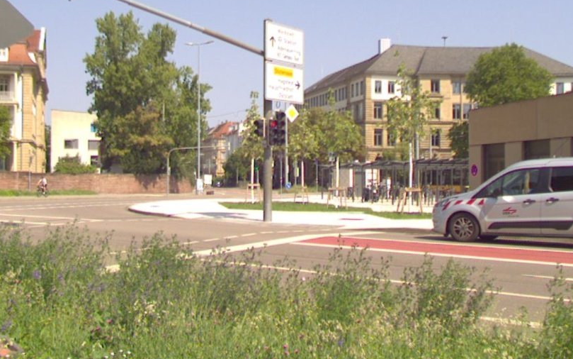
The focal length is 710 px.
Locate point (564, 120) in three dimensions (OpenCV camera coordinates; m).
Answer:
(10.73, -2.24, 28.56)

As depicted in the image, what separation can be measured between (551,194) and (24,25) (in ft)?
39.2

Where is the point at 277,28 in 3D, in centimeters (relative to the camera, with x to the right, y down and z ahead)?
(-34, -465, 2222)

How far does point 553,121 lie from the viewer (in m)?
29.2

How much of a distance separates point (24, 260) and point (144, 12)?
38.8 feet

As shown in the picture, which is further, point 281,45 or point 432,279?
point 281,45

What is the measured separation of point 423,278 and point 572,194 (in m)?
5.61

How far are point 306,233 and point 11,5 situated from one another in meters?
13.2

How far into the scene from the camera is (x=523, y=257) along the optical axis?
12.3m

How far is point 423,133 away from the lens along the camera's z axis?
2546 cm

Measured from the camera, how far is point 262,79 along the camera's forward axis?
21146 mm

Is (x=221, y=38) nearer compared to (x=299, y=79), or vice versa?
(x=221, y=38)

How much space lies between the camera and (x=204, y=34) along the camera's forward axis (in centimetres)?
1948

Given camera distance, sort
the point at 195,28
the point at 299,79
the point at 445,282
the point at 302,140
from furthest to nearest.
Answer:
the point at 302,140
the point at 299,79
the point at 195,28
the point at 445,282

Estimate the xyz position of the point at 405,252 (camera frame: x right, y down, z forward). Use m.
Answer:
(2.13, 1.27, 13.14)

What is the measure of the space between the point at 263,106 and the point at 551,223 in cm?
1015

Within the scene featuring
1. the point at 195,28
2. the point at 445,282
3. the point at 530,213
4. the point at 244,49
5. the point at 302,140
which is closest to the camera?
the point at 445,282

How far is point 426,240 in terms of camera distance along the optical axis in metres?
15.9

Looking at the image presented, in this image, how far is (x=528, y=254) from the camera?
12.9 metres

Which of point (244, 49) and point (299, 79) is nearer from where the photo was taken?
point (244, 49)

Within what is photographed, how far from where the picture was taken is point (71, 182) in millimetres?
75686

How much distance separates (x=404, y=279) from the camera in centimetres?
1005

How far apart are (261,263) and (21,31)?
23.8 feet
